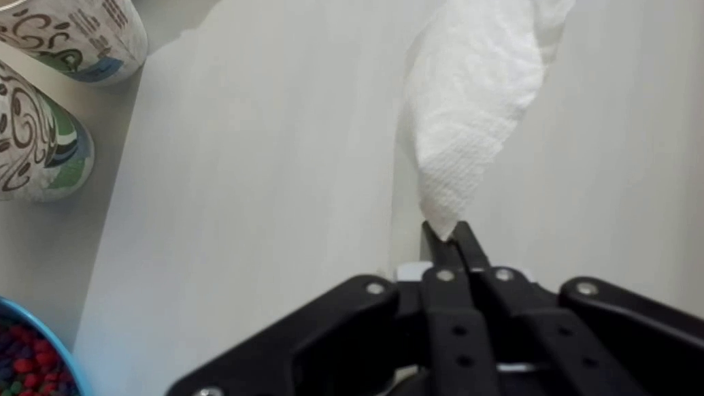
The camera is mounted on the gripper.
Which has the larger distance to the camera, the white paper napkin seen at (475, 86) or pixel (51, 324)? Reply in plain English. Of the pair the white paper napkin seen at (475, 86) and pixel (51, 324), the one farther out is pixel (51, 324).
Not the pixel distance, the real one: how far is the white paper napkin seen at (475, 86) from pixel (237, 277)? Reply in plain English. The actual distance between the white paper napkin seen at (475, 86) and pixel (237, 277) is close to 21.2 cm.
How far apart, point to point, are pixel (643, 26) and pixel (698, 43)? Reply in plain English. distance from pixel (643, 26) to pixel (698, 43) is roughly 3.9 cm
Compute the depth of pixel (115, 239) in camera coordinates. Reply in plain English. Measured from the camera, pixel (115, 239) is 32.1 cm away.
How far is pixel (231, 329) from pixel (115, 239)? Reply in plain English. The Euclidean distance from pixel (231, 329) to pixel (115, 239) measures 9.5 cm.
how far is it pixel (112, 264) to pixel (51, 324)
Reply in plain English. Between pixel (112, 264) and pixel (51, 324), the distance is 5.1 cm.
